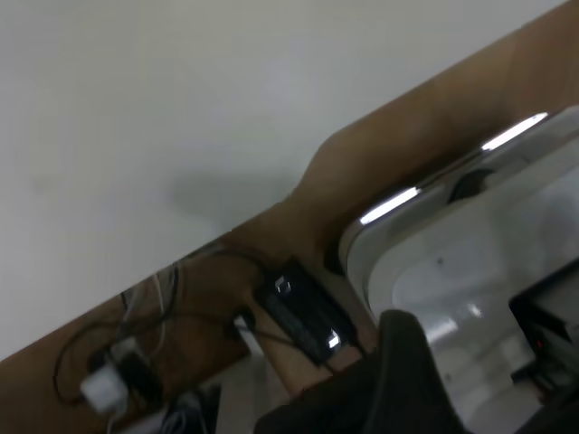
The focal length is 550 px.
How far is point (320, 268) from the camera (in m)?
1.332
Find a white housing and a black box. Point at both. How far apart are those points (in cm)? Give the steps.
White housing: at (469, 254), depth: about 73.9 cm
Black box: at (308, 312), depth: about 133.1 cm
Gap across the image: about 26.6 cm
Depth gap = 133.1 - 73.9 = 59.2 cm
Distance = sqrt(gap across the image^2 + depth gap^2) = sqrt(26.6^2 + 59.2^2) = 64.9 cm
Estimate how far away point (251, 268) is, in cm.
130.7
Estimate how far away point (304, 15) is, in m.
0.413
